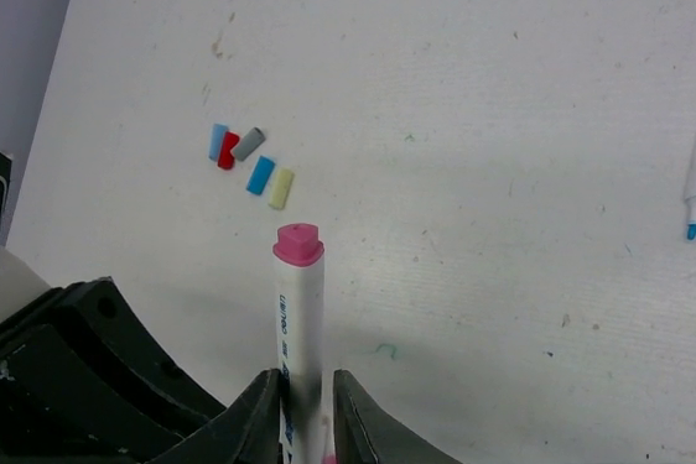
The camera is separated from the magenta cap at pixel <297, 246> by 117 mm.
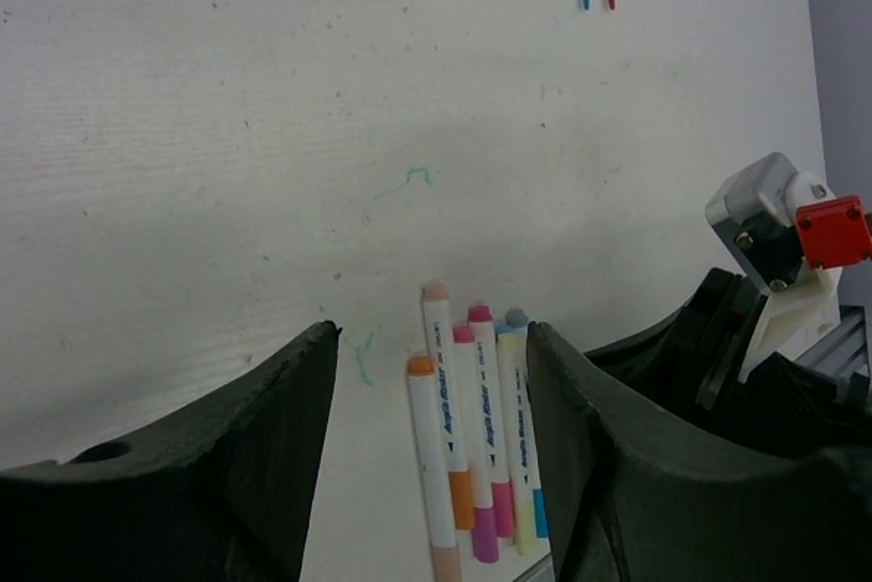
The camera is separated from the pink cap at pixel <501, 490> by 299 mm.
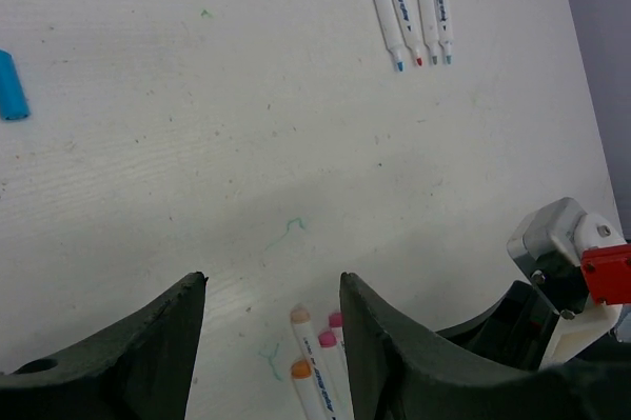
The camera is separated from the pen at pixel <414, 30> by 361 mm.
